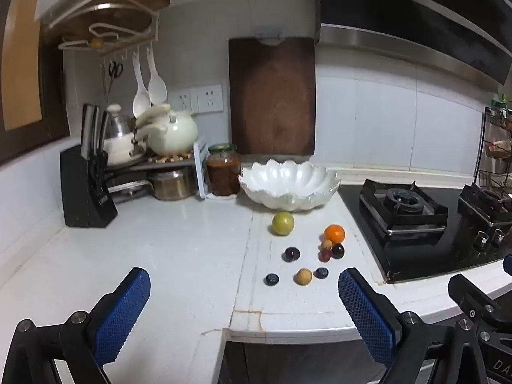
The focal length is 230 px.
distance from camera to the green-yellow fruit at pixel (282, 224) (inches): 18.3
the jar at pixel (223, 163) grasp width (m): 0.096
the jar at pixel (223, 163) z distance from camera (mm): 627
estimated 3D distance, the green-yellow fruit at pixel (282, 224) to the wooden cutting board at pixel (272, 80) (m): 0.447
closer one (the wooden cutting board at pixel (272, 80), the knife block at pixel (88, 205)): knife block
